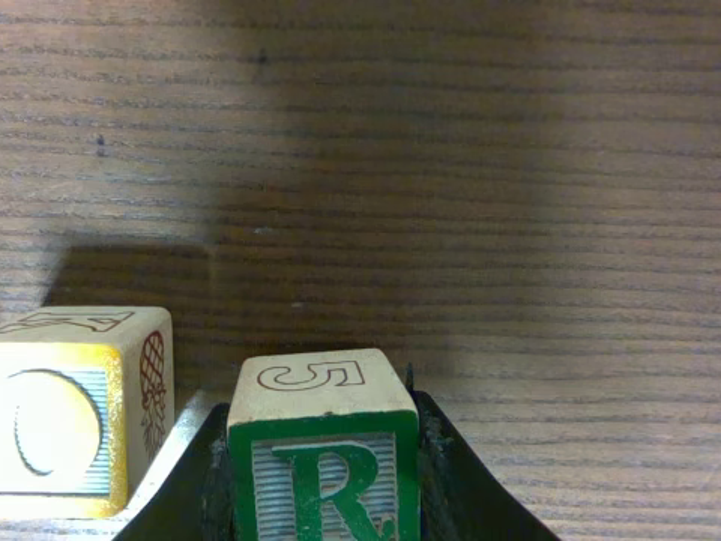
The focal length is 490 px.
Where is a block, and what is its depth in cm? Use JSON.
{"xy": [323, 418], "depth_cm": 7.4}
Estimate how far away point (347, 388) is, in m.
0.084
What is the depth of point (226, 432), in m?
0.077
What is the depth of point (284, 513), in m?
0.075
